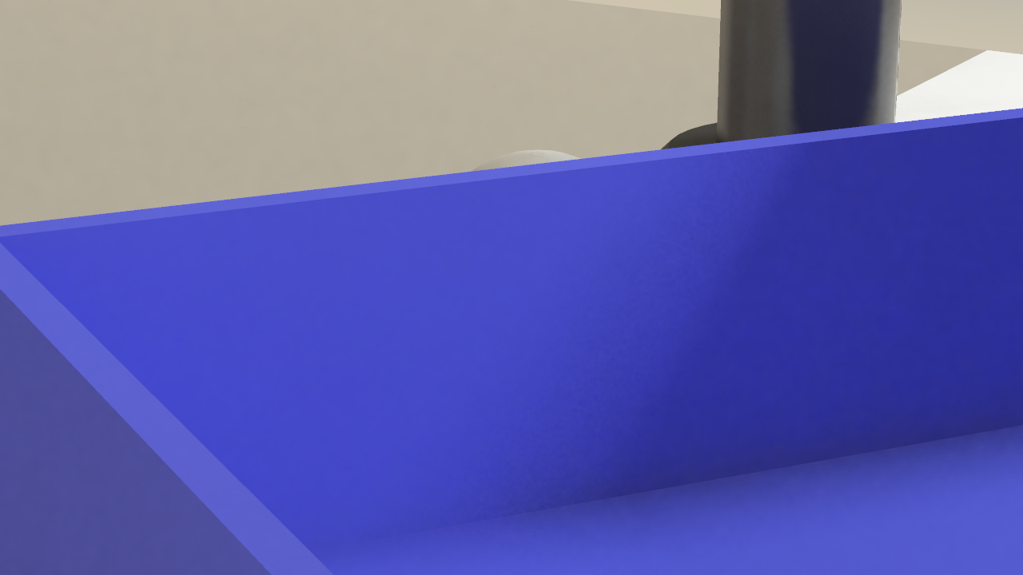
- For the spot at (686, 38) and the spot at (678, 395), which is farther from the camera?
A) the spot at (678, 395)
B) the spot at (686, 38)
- B
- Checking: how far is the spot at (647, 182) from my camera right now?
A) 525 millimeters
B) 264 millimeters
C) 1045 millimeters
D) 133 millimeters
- A
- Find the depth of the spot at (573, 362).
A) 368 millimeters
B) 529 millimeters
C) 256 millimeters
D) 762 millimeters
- B
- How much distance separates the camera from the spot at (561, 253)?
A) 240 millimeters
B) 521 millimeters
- B
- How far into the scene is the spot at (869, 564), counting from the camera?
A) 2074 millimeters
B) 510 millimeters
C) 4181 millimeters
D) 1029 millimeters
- B
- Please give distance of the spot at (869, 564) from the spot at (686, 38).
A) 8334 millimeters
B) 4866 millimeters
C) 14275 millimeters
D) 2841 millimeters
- B
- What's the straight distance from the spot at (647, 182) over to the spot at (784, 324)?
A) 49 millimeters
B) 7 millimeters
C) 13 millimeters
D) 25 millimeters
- A
